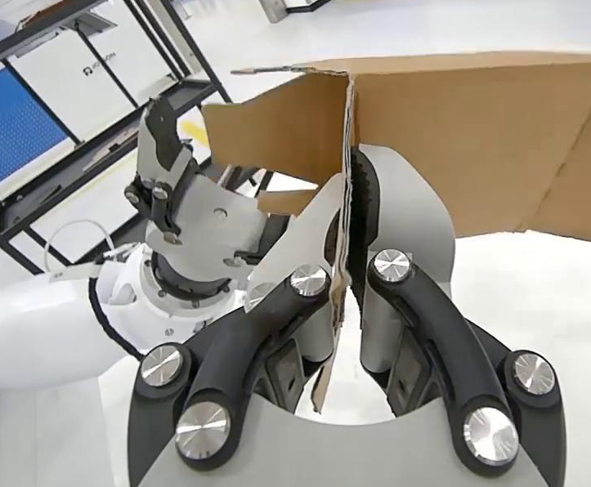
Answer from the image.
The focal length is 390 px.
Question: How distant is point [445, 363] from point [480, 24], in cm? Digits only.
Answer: 264

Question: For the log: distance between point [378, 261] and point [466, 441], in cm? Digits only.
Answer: 4

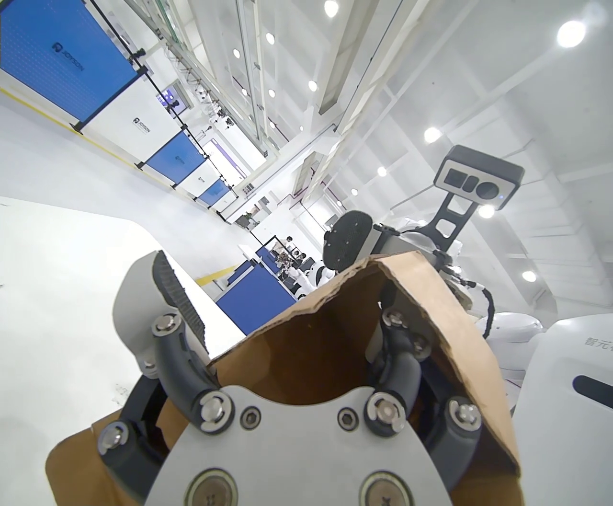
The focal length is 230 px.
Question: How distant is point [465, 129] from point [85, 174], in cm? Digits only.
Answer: 488

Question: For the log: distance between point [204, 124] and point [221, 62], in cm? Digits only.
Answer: 173

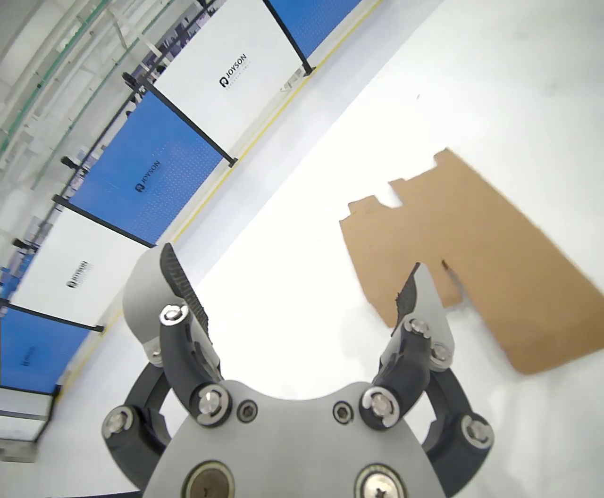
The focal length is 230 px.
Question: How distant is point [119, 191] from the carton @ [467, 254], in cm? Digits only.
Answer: 264

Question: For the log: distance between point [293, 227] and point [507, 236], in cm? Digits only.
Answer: 26

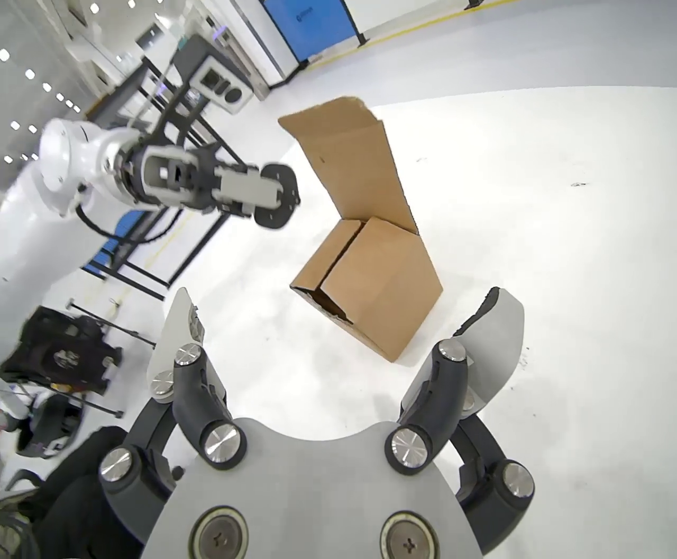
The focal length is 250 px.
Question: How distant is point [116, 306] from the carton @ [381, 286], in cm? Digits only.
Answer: 333

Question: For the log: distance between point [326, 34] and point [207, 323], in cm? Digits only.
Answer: 390

